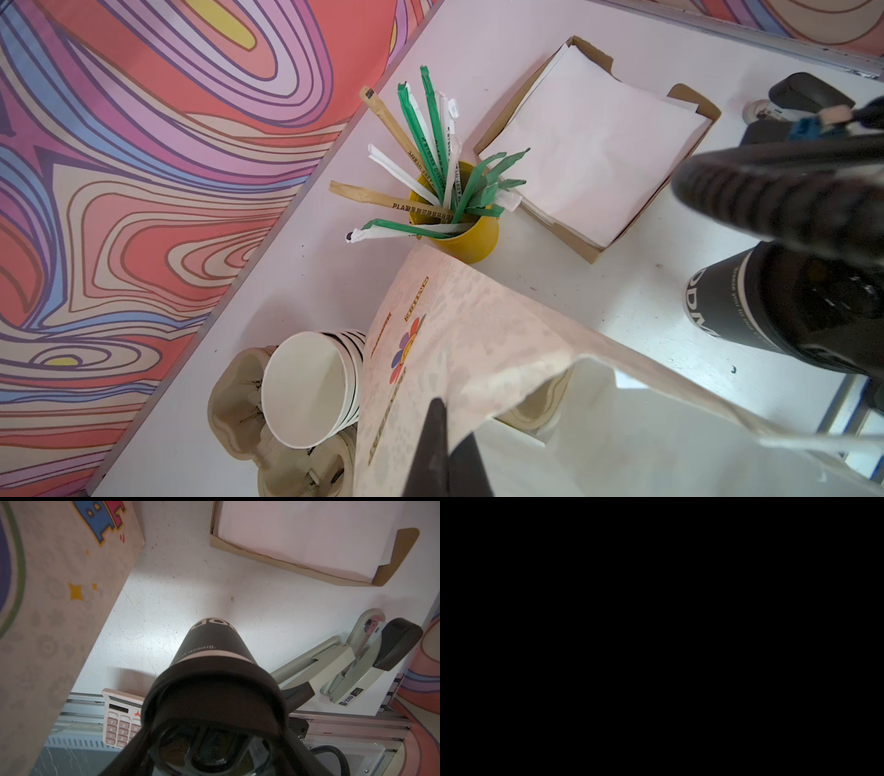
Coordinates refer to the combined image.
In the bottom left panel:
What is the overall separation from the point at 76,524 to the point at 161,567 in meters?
0.127

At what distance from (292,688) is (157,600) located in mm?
241

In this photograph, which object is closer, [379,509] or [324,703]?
[379,509]

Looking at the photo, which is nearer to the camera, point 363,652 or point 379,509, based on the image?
point 379,509

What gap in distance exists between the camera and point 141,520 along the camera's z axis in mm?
206

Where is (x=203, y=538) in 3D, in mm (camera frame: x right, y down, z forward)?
(-12, -128, 214)

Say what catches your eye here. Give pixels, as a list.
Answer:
- lidded cup (212, 643)

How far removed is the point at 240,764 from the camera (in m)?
0.074

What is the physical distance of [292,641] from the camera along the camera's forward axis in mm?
261

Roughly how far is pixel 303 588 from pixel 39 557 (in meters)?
0.278

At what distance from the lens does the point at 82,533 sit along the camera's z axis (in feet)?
0.349

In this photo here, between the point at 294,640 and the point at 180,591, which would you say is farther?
the point at 294,640

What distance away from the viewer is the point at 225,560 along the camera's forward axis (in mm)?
222

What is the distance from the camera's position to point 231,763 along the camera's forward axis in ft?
0.239

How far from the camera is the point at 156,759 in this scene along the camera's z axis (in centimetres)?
7.1

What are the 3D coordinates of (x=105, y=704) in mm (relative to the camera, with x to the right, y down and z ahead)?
(-185, 108, 266)

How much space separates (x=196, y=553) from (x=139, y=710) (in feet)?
0.839

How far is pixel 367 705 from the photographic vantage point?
303 millimetres
